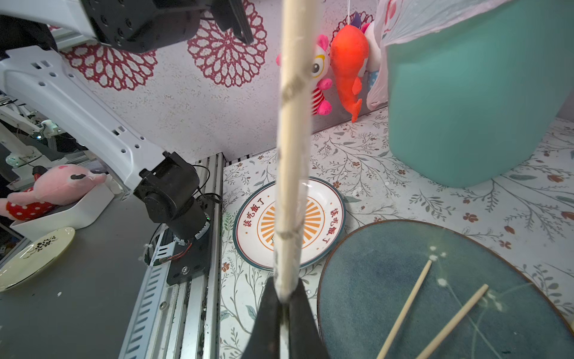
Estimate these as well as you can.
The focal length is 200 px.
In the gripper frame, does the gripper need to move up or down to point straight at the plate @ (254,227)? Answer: down
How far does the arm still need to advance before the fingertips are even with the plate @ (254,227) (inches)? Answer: 9.0 inches
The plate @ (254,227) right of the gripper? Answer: no
